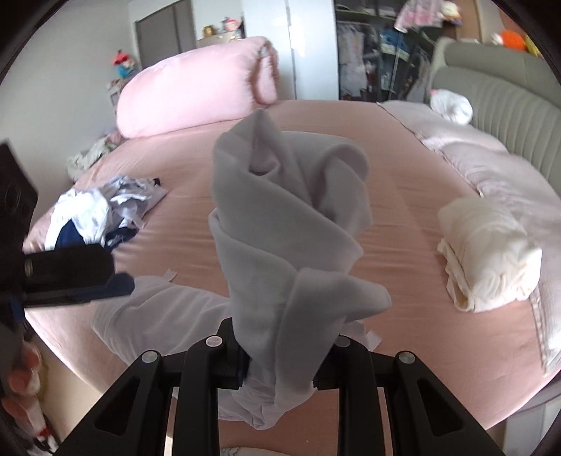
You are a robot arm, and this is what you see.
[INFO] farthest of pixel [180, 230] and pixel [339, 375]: pixel [180, 230]
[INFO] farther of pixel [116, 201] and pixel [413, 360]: pixel [116, 201]
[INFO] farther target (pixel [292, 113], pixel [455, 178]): pixel [292, 113]
